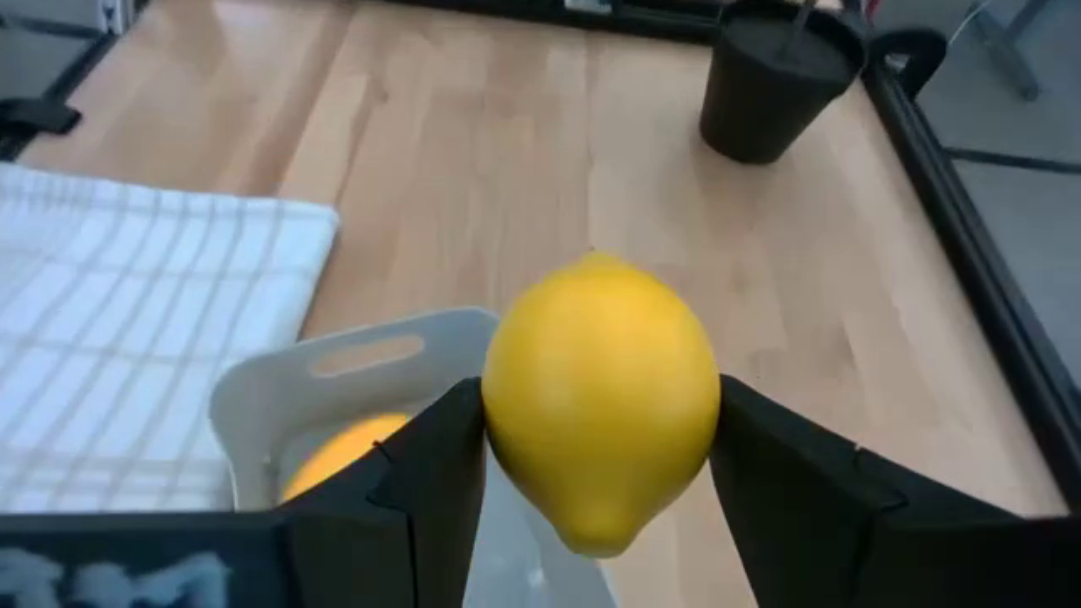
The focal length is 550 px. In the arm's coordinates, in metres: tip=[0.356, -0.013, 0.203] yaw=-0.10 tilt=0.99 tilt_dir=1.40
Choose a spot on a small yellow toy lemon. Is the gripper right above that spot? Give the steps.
Small yellow toy lemon: pixel (598, 382)
Going straight down, the gripper lands at: (596, 400)
Offset right in the image: about -0.006 m
Offset up in the image: about -0.012 m (measured parallel to the ground, though from here the point appears above the landing spot)
Image right, in the arm's axes = (cos(yaw), sin(yaw)) = (cos(-0.10), sin(-0.10)) = (0.995, -0.100)
Image up, in the arm's axes = (-sin(yaw), cos(yaw)) = (0.100, 0.995)
Move = offset right * image right + offset up * image up = -0.006 * (0.995, -0.100) + (-0.012) * (0.100, 0.995) = (-0.007, -0.011) m
New position = tip + move = (0.356, -0.013) + (-0.007, -0.011) = (0.349, -0.024) m
Length of the move = sqrt((-0.007)^2 + (-0.011)^2) = 0.013 m
Lined up (within 0.02 m)? 0.013 < 0.02, so yes
